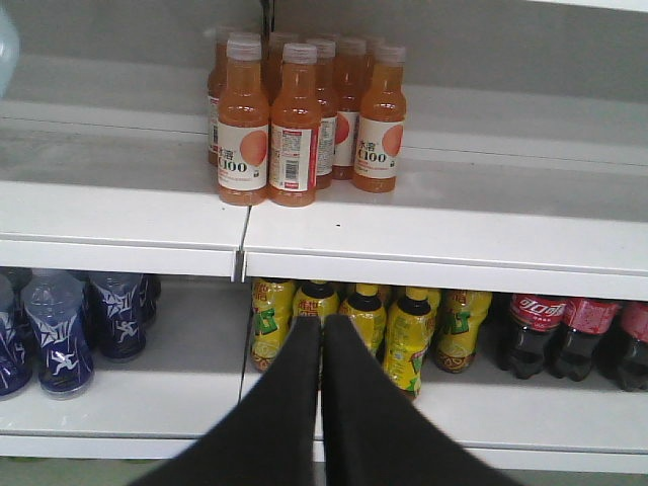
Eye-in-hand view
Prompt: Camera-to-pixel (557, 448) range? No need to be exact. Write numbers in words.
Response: Seven hundred twenty-two millimetres

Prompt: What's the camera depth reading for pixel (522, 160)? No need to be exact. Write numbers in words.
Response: Eight hundred seventy-six millimetres

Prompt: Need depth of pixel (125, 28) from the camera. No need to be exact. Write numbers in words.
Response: Seven hundred sixty millimetres

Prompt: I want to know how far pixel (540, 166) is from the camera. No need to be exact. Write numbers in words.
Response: Eight hundred eighty millimetres

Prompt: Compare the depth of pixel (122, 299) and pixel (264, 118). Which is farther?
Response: Pixel (122, 299)

